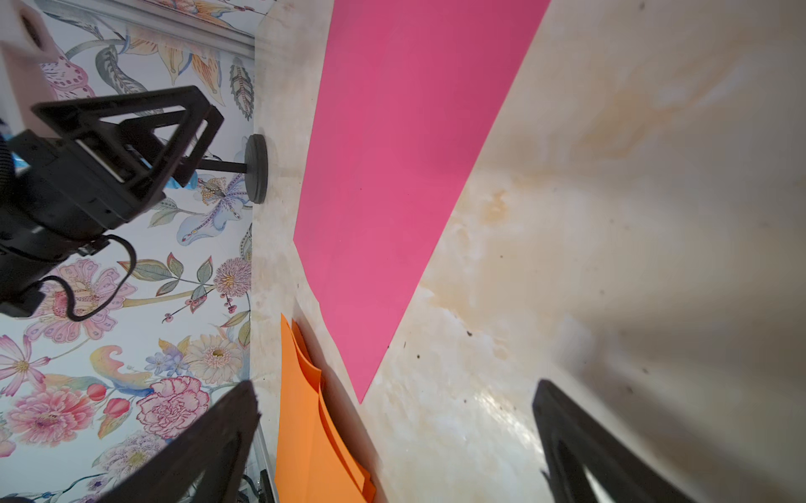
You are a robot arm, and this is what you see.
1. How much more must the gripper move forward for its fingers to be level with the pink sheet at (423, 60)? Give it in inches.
4.7 in.
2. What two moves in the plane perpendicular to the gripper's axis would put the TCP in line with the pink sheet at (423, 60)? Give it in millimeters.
Right: 15 mm and up: 102 mm.
